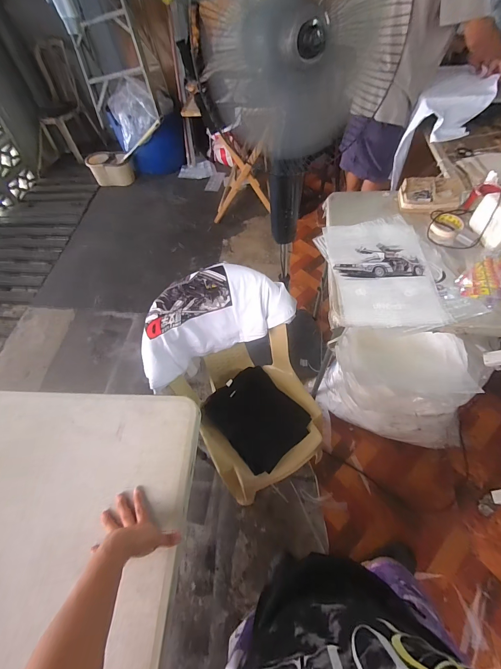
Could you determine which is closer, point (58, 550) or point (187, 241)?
point (58, 550)

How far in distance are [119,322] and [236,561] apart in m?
1.427

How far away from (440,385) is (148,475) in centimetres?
85.3

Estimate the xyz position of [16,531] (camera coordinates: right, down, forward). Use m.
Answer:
(-0.483, 0.403, 0.613)

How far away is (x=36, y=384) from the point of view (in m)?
1.675

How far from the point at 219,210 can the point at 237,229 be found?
0.199 m

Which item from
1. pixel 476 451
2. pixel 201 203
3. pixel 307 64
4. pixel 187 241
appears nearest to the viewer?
pixel 307 64

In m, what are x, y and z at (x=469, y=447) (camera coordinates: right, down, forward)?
(0.975, 0.501, 1.364)

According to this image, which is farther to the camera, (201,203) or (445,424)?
(201,203)

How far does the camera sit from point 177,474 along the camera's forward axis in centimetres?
64.3

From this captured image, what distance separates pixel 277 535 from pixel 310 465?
320 mm

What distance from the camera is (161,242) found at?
2257 millimetres

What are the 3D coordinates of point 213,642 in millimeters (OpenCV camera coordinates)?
(-135, 1102, 1093)

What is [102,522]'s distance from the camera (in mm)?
601

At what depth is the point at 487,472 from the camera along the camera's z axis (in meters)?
1.312

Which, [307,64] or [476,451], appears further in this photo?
[476,451]

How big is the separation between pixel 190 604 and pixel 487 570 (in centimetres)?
111.3

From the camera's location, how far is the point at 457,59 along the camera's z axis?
192.3 cm

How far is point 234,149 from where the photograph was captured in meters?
2.042

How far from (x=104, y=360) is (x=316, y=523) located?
140.0 centimetres

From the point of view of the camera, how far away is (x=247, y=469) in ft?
3.039

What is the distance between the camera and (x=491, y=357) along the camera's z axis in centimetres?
91.4

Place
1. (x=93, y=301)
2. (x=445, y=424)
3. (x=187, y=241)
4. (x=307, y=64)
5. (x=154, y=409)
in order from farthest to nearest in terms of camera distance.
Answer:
(x=187, y=241) → (x=93, y=301) → (x=445, y=424) → (x=154, y=409) → (x=307, y=64)
